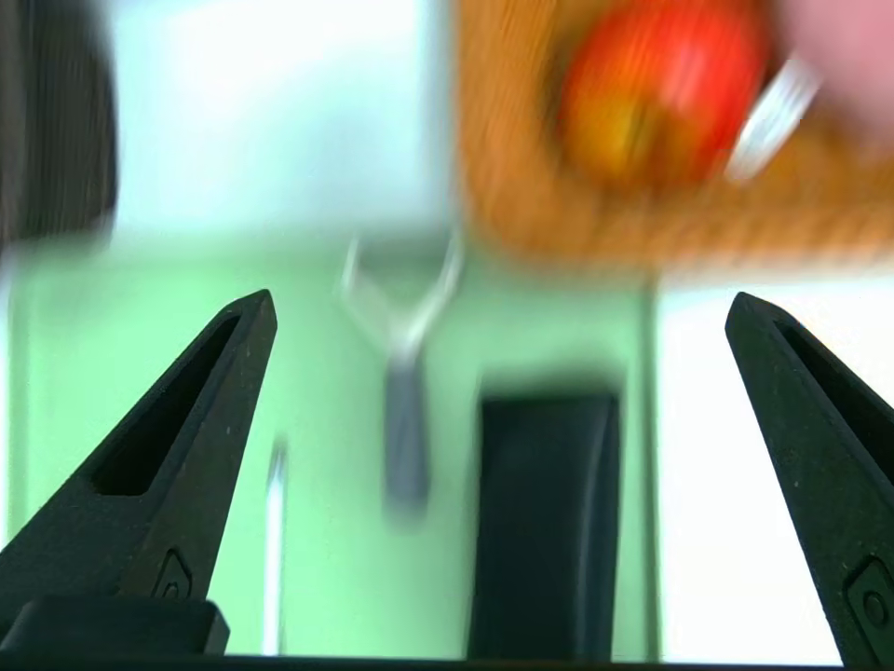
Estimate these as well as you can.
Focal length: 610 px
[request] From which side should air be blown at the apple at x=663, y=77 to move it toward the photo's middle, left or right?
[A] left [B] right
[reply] B
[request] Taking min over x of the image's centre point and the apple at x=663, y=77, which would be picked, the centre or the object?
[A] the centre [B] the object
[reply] A
